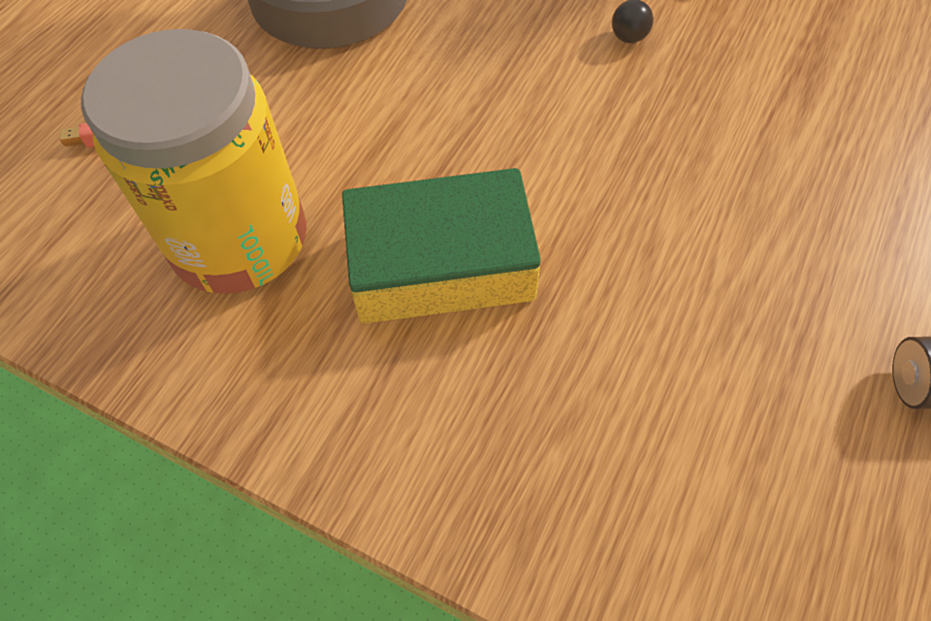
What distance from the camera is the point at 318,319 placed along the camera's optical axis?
0.39 meters

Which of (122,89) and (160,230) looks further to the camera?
(160,230)

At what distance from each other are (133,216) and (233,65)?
0.14 metres

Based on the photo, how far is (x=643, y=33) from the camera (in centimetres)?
46.8

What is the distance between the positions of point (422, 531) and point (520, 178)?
0.579ft

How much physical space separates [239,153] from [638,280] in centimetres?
20.5

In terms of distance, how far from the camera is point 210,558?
3.779 ft

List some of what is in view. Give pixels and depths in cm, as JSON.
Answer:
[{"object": "sponge", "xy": [440, 245], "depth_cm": 36.4}, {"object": "ball", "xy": [632, 21], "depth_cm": 46.2}]

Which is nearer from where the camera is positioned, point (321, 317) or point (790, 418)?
point (790, 418)

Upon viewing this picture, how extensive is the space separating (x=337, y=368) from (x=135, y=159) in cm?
13.2

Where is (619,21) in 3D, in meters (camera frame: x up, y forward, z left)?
(0.176, 0.467, -0.094)

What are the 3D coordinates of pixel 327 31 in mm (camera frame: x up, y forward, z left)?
(172, 470, 85)

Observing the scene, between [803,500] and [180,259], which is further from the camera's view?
[180,259]

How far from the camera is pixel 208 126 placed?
0.30 metres

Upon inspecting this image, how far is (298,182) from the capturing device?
0.43m

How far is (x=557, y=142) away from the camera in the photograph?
0.44 metres

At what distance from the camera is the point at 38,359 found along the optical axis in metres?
0.38

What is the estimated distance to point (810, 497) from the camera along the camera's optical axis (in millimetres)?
338
